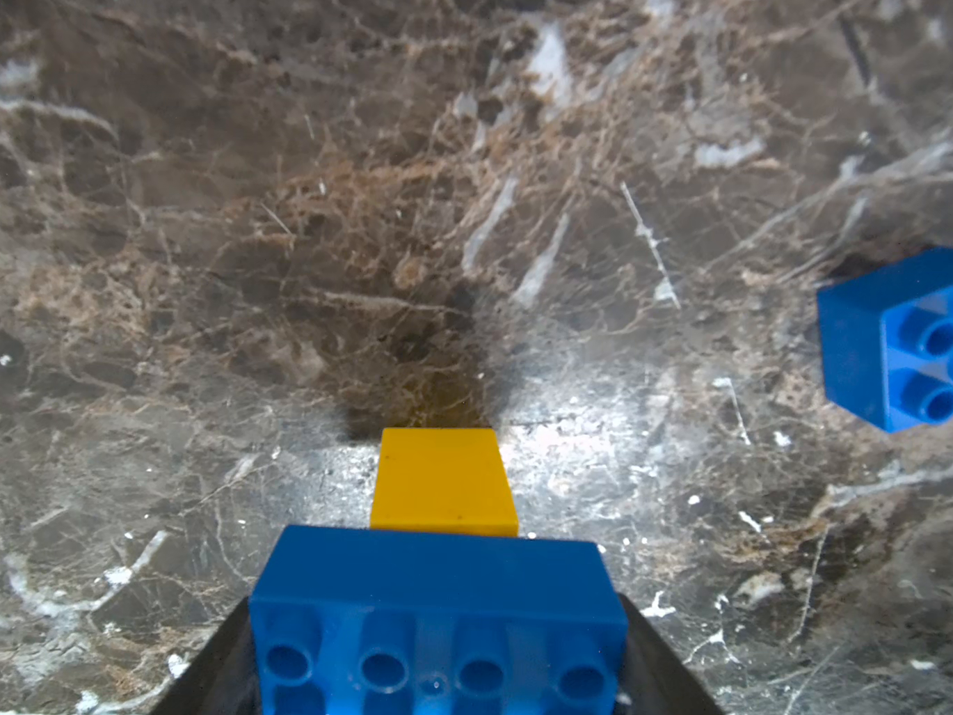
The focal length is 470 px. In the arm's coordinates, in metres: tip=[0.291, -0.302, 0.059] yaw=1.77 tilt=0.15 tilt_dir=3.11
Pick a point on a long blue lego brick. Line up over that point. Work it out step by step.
Long blue lego brick: pixel (437, 654)
Spot straight below the gripper: (431, 623)
Error right in the image ≈ 0.001 m
Error up in the image ≈ 0.007 m (measured in the arm's xy plane; from this camera angle, the point appears below the landing spot)
Image right, in the arm's axes = (cos(yaw), sin(yaw)) = (cos(1.77), sin(1.77)) = (-0.198, 0.980)
Image up, in the arm's axes = (-sin(yaw), cos(yaw)) = (-0.980, -0.198)
Move = error right * image right + error up * image up = 0.001 * (-0.198, 0.980) + 0.007 * (-0.980, -0.198) = (-0.007, 0.000) m
Target = tip + move = (0.291, -0.302) + (-0.007, 0.000) = (0.284, -0.302) m
Distance to move = sqrt((-0.007)^2 + 0.000^2) = 0.007 m
Lined up already (within 0.02 m)? 0.007 < 0.02, so yes
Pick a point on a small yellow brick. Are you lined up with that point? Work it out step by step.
Small yellow brick: pixel (445, 484)
Spot straight below the gripper: (431, 623)
Error right in the image ≈ 0.005 m
Error up in the image ≈ 0.017 m
Image right, in the arm's axes = (cos(yaw), sin(yaw)) = (cos(1.77), sin(1.77)) = (-0.198, 0.980)
Image up, in the arm's axes = (-sin(yaw), cos(yaw)) = (-0.980, -0.198)
Move = error right * image right + error up * image up = 0.005 * (-0.198, 0.980) + 0.017 * (-0.980, -0.198) = (-0.018, 0.002) m
Target = tip + move = (0.291, -0.302) + (-0.018, 0.002) = (0.273, -0.300) m
Distance to move = sqrt((-0.018)^2 + 0.002^2) = 0.018 m
Lined up (within 0.02 m)? 0.018 < 0.02, so yes
